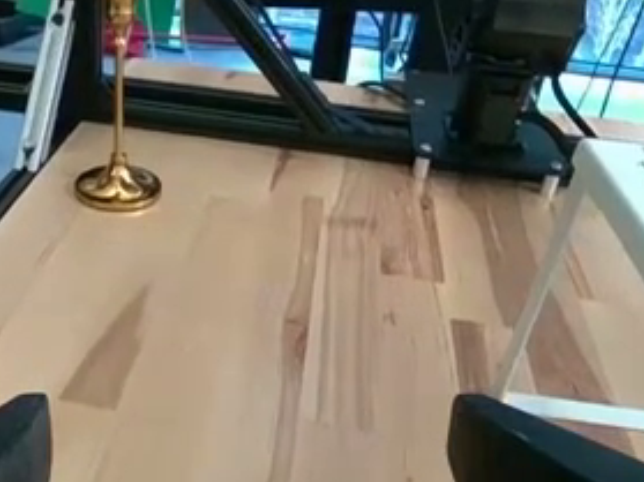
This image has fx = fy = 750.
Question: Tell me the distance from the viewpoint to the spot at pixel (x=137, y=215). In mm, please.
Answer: 544 mm

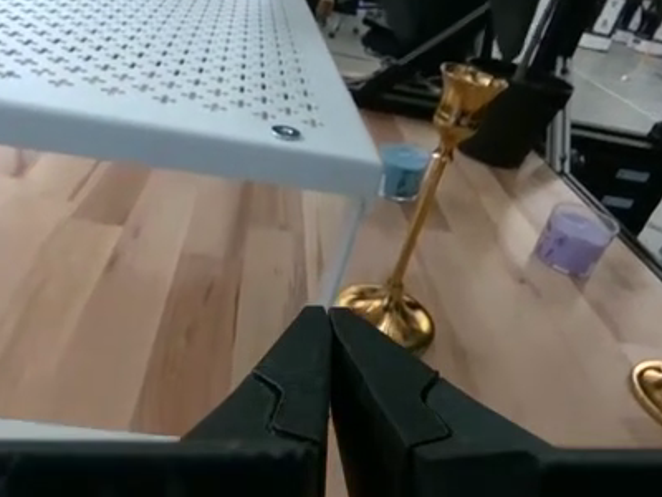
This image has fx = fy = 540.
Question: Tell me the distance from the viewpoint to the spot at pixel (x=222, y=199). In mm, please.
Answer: 416 mm

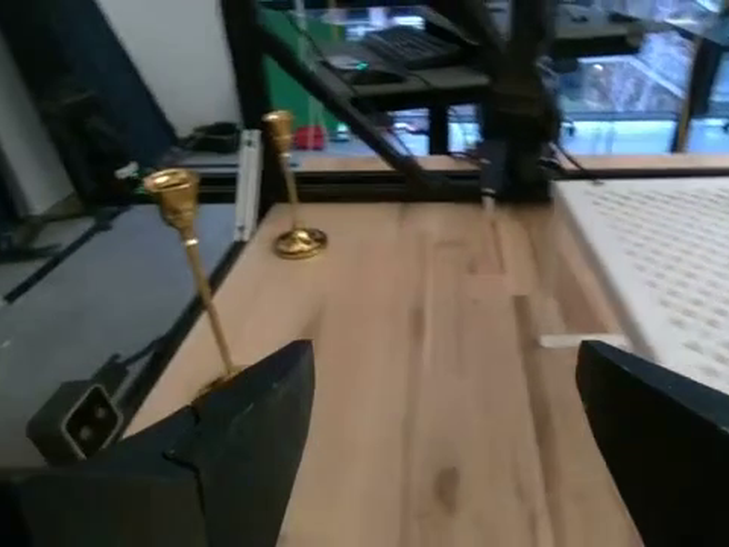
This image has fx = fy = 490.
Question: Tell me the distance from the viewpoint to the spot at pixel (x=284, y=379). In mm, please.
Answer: 86 mm

